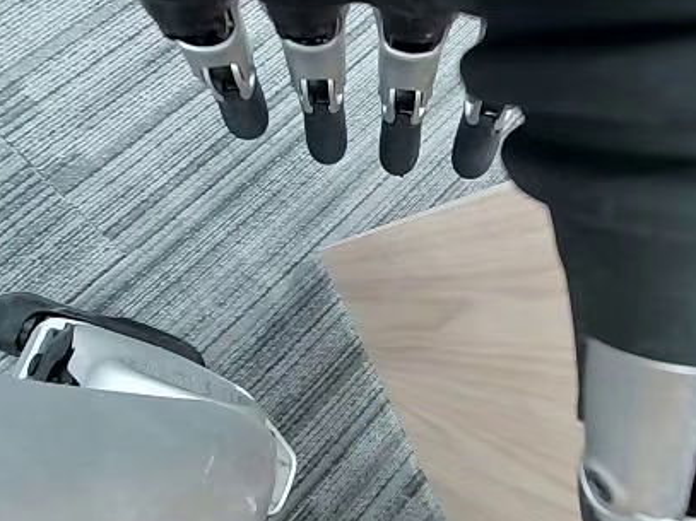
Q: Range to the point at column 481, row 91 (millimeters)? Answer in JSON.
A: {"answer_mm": 67}
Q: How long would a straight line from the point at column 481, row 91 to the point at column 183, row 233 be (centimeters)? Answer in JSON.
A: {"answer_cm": 49.5}
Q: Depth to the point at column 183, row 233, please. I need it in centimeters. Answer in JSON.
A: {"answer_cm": 52.9}
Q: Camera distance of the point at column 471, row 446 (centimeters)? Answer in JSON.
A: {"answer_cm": 41.9}
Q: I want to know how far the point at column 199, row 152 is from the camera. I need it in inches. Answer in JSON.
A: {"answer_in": 21.3}
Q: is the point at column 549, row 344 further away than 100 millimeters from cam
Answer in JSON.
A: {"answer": true}
